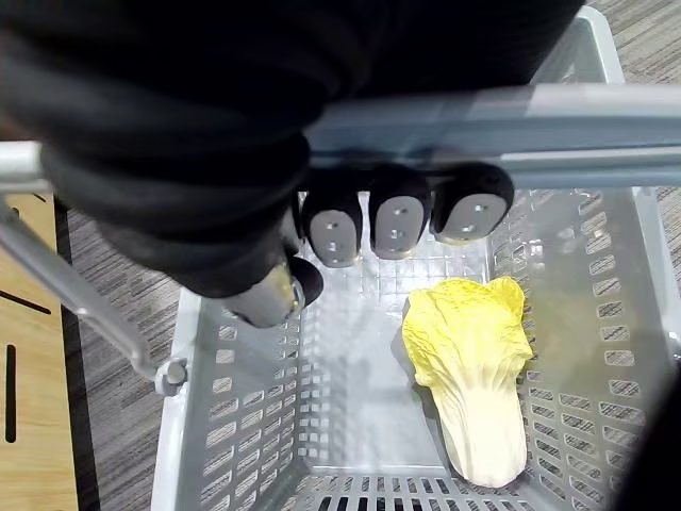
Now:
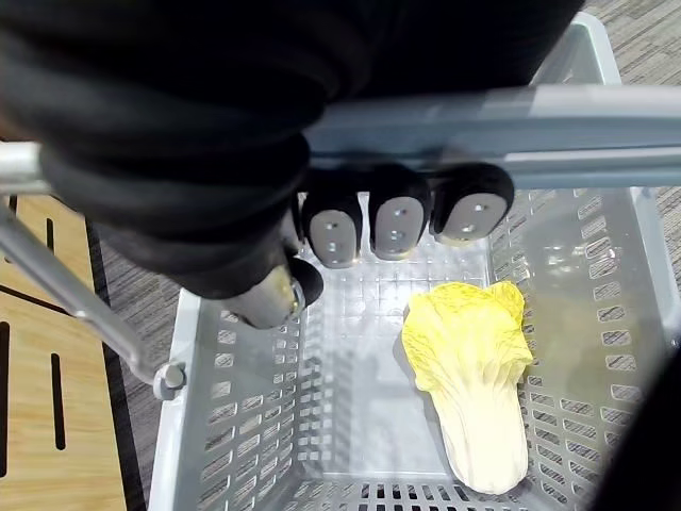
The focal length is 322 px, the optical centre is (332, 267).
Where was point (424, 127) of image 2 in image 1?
on the gripper
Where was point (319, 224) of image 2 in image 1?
on the gripper
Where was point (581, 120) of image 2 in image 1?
on the gripper
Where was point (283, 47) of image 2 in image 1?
on the gripper
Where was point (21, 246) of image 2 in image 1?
on the gripper
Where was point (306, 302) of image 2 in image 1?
on the gripper
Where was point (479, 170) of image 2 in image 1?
on the gripper
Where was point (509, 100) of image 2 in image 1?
on the gripper
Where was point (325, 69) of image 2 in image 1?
on the gripper
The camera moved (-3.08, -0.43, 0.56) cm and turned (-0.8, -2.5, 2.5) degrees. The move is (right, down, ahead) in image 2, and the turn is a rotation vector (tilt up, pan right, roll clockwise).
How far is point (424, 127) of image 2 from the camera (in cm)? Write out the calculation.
Same point in image 1: it moves with the camera, so can't triangulate
Depth ≈ 6.8 cm
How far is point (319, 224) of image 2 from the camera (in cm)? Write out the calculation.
Same point in image 1: it moves with the camera, so can't triangulate
Depth ≈ 8.6 cm
